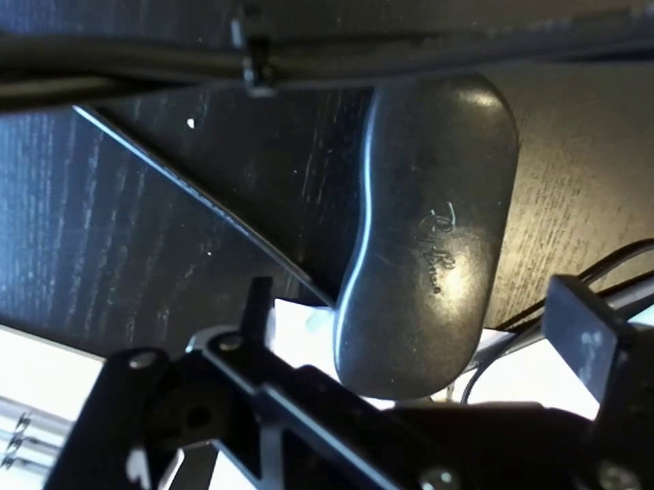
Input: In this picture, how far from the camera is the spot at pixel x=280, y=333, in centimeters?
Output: Approximately 28.3 centimeters.
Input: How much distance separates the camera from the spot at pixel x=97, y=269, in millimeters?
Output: Somewhere near 272 millimeters.
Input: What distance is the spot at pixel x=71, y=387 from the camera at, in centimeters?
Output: Somewhere near 27.9 centimeters.
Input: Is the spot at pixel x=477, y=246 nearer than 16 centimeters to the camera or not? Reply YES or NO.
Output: NO
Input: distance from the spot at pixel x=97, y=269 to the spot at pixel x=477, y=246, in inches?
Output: ~7.9 inches
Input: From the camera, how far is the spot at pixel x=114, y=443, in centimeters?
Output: Depth: 8.3 centimeters.
